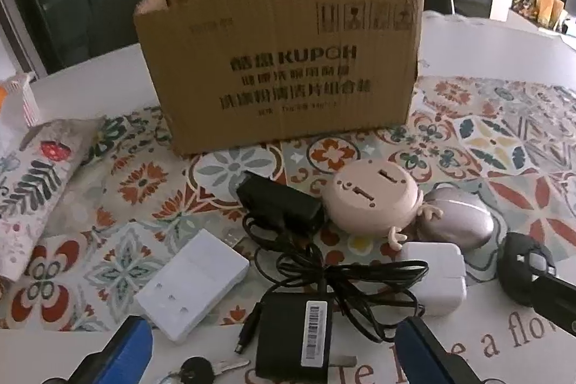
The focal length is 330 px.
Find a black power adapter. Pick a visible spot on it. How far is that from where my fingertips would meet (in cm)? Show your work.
Where the fingertips would meet: pixel (272, 316), depth ~ 13.1 cm
Black power adapter: pixel (295, 339), depth ~ 17.5 cm
Ahead = object depth - fingertip depth = 17.5 - 13.1 = 4.4 cm
Right of the fingertips ~ 1.3 cm
Down from the fingertips ~ 2.6 cm
Distance = sqrt(ahead**2 + right**2 + down**2) = sqrt(4.4**2 + 1.3**2 + 2.6**2) = 5.3 cm
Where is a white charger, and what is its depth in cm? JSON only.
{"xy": [436, 275], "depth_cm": 18.7}
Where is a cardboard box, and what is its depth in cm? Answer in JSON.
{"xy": [282, 61], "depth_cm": 24.0}
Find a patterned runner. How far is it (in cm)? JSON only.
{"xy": [547, 164], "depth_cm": 26.7}
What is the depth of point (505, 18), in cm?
181.6
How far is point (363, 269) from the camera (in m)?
0.196
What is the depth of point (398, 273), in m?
0.182
